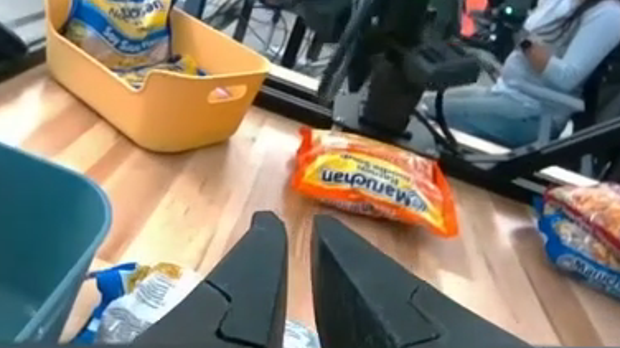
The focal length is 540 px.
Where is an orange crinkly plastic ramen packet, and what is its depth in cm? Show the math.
Position in the image: (368, 177)
Opposite edges: (297, 158), (453, 200)
Apparent size = sqrt((453 - 297)**2 + (200 - 158)**2) = 162 px
Actual size ~ 14.0 cm
Distance from the camera = focal length * actual size / apparent size = 540 * 14.0 / 162 = 46.7 cm
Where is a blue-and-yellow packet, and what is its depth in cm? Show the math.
Position in the image: (117, 27)
Opposite edges: (72, 7), (170, 36)
Apparent size = sqrt((170 - 72)**2 + (36 - 7)**2) = 102 px
Actual size ~ 10.3 cm
Distance from the camera = focal length * actual size / apparent size = 540 * 10.3 / 102 = 54.5 cm
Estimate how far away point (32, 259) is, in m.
0.262
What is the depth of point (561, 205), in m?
0.526
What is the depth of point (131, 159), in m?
0.435
